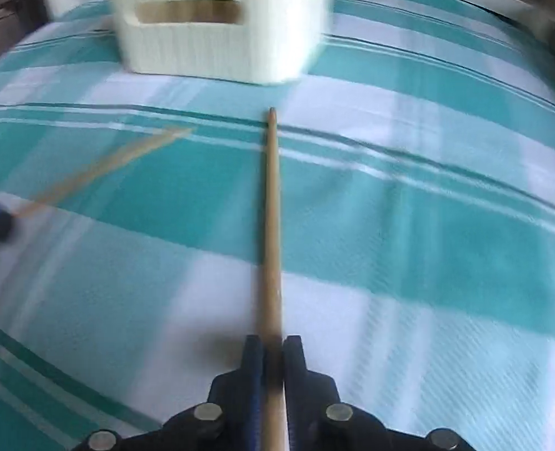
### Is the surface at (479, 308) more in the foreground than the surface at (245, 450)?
no

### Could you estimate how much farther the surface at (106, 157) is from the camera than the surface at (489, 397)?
85mm

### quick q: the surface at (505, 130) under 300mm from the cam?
yes

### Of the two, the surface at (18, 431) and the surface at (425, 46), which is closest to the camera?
the surface at (18, 431)

